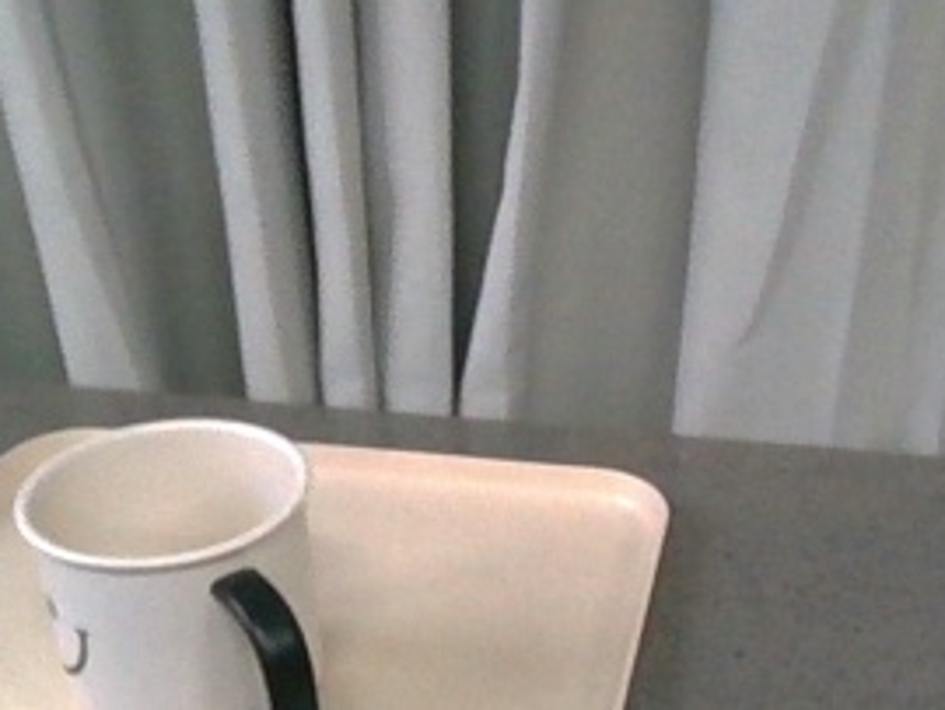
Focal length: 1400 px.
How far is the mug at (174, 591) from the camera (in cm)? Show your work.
Real size: about 8.3 cm
Opposite edges: (42, 596), (308, 586)
Size in pixels = sqrt((308 - 42)^2 + (596 - 586)^2) = 266 px
Depth = focal length * real size / size in pixels = 1400 * 8.3 / 266 = 43.7 cm
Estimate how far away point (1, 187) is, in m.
0.700
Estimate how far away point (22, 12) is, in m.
0.616
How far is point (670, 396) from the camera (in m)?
0.690
